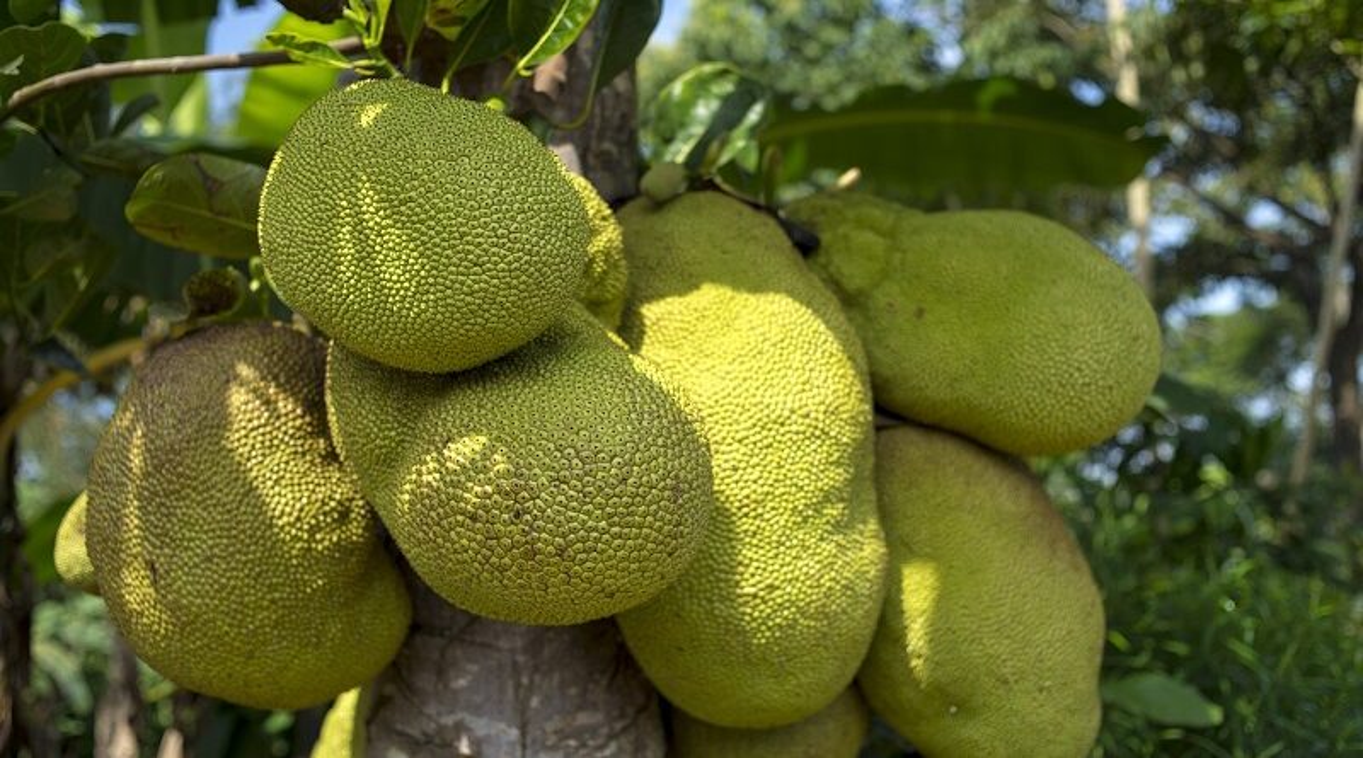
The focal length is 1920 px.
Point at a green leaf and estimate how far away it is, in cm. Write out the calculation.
Pixel: (966, 140)
Edges: (762, 137), (1161, 140)
Size in pixels = sqrt((1161 - 762)**2 + (140 - 137)**2) = 399 px
True size ~ 58.9 cm
Depth = focal length * true size / size in pixels = 1920 * 58.9 / 399 = 283.4 cm
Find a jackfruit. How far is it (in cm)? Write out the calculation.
Pixel: (767, 469)
Edges: (726, 198), (782, 719)
Size in pixels = sqrt((782 - 726)**2 + (719 - 198)**2) = 524 px
True size ~ 48.6 cm
Depth = focal length * true size / size in pixels = 1920 * 48.6 / 524 = 178.1 cm
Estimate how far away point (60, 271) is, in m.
2.084
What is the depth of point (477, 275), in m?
1.559
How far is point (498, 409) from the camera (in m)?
1.594
